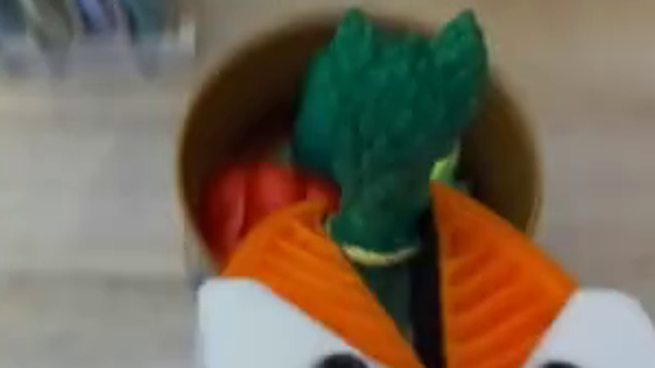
(1) how far away is the bucket at (217, 136) from pixel (634, 296)
(Unit: cm)
Solution: 21.2 cm
(2) Pixel (645, 66) vs pixel (529, 215): how much deeper into the scene is the first? (Unit: cm)
Solution: 15.3 cm
